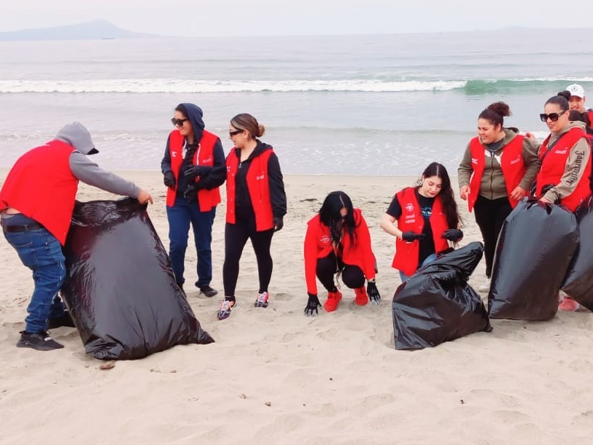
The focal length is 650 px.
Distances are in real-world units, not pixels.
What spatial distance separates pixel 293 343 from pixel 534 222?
1714 millimetres

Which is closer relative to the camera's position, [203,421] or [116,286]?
[203,421]

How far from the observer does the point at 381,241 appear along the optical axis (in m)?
6.94

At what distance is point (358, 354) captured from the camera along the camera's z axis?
392 cm

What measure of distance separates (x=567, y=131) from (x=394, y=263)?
1.48 m

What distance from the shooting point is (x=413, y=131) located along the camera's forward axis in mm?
15136

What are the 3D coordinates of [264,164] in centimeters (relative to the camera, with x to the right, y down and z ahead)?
(-22, -41, 457)

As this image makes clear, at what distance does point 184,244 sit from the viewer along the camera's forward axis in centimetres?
503

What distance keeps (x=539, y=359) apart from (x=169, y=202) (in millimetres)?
2816

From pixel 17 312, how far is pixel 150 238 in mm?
1465

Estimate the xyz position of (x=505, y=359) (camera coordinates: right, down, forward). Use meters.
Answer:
(1.21, 0.79, 3.69)

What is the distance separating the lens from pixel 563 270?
3.98 m

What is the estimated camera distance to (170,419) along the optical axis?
3.17m

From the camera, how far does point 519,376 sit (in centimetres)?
347

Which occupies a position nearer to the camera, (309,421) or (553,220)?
(309,421)

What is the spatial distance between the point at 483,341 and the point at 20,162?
2.97 metres

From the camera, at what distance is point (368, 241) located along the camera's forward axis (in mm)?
4721

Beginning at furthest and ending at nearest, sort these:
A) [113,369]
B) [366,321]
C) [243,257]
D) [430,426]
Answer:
[243,257], [366,321], [113,369], [430,426]

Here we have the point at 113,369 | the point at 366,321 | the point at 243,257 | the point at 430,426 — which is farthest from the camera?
the point at 243,257

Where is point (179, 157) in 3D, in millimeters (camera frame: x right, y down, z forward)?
(-861, -478, 4879)

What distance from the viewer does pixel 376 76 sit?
28.1m

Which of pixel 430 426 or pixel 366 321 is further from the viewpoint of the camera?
pixel 366 321

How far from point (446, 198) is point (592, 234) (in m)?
0.98
